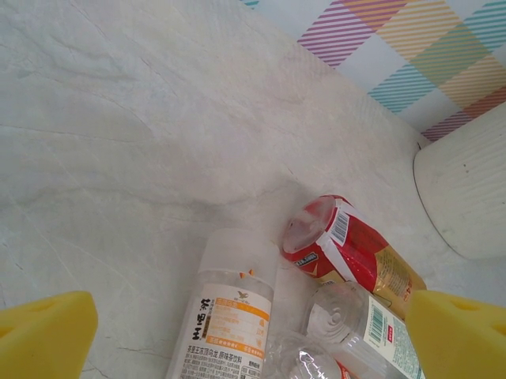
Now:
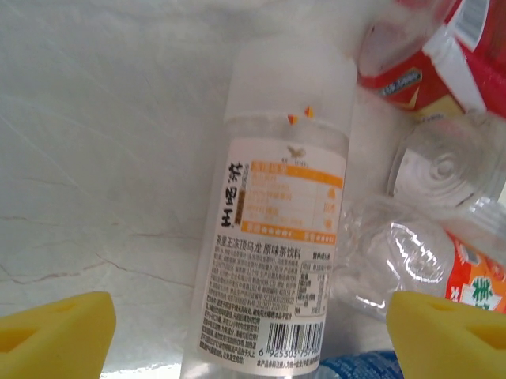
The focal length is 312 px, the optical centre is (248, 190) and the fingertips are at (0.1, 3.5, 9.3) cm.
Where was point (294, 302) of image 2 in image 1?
out of view
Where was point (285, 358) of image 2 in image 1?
out of view
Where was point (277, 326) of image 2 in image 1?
out of view
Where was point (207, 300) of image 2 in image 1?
out of view
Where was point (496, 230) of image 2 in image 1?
[364, 360]
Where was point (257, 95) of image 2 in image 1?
[221, 259]
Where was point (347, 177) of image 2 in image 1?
[272, 316]
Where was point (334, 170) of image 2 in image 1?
[264, 308]
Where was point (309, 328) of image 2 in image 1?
out of view
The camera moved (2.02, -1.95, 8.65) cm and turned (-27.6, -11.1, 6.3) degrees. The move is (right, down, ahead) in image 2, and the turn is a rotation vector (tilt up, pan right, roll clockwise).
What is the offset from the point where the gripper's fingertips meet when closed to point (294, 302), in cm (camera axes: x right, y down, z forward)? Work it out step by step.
Same point in image 1: out of view, so can't triangulate
Depth by eye ~ 11.1 cm
Right of the camera = (x - centre x) * depth / focal length = (294 - 248) * 11.1 / 312 = 1.6 cm
Down from the camera = (y - centre y) * depth / focal length = (302 - 190) * 11.1 / 312 = 4.0 cm
From the fingertips = (right, down, depth) - fingertips = (1.6, 4.0, 11.1) - (0.1, 3.5, 9.3) = (1.5, 0.5, 1.8) cm
Between the fingers? maybe
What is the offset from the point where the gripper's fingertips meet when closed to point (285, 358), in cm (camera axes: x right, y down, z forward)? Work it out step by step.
Same point in image 1: out of view, so can't triangulate
Depth by eye ~ 10.9 cm
Right of the camera = (x - centre x) * depth / focal length = (285 - 248) * 10.9 / 312 = 1.3 cm
Down from the camera = (y - centre y) * depth / focal length = (358 - 190) * 10.9 / 312 = 5.9 cm
From the fingertips = (right, down, depth) - fingertips = (1.3, 5.9, 10.9) - (0.1, 3.5, 9.3) = (1.2, 2.4, 1.6) cm
Between the fingers? no
